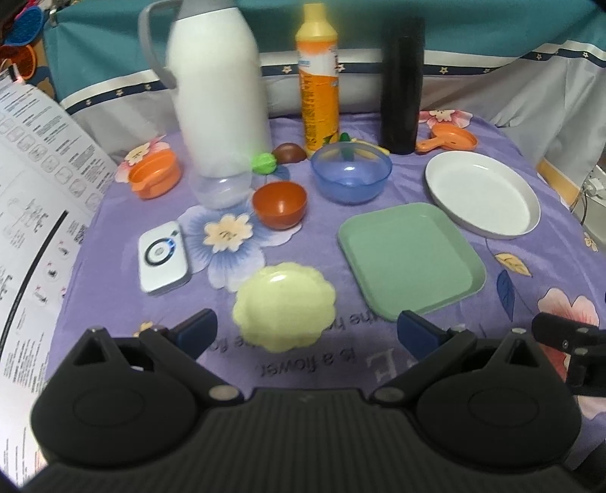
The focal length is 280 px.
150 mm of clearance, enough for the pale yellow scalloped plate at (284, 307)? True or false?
true

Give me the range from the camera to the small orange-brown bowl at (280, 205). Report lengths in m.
0.333 m

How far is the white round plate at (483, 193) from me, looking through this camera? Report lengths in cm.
34.2 cm

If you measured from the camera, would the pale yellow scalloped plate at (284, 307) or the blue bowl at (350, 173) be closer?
the pale yellow scalloped plate

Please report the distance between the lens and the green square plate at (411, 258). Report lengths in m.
0.284 m

